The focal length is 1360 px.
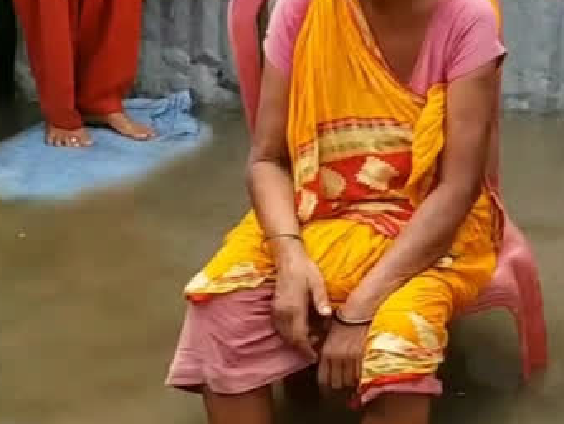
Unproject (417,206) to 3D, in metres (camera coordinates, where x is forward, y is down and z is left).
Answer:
(2.48, -0.01, -0.25)

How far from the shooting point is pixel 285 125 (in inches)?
99.5

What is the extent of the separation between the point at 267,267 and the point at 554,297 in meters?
1.06

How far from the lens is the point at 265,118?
253 cm

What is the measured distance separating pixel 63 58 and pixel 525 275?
2159mm

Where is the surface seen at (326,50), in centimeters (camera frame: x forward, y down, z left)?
(246, -29, -8)

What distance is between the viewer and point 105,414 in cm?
270

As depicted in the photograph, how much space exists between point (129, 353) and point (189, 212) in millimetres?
967

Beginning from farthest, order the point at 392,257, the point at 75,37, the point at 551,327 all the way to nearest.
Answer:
the point at 75,37, the point at 551,327, the point at 392,257

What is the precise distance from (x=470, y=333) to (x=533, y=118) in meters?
1.89

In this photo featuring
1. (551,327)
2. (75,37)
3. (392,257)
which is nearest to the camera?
(392,257)

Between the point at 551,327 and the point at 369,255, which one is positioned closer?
the point at 369,255

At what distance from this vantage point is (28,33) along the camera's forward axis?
4.50 metres

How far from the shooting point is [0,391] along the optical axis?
9.24 feet

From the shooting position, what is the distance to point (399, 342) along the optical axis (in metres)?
2.27

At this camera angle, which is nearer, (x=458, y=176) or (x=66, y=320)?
(x=458, y=176)

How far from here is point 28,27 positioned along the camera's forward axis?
4497mm

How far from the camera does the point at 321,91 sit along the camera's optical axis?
2471 mm

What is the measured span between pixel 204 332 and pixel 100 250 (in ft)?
4.07

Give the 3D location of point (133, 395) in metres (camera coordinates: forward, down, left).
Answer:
(2.79, 0.37, 0.30)

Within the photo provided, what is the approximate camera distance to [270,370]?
2429 mm

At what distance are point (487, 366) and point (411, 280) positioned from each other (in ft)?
1.95

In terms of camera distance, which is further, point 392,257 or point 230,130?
point 230,130
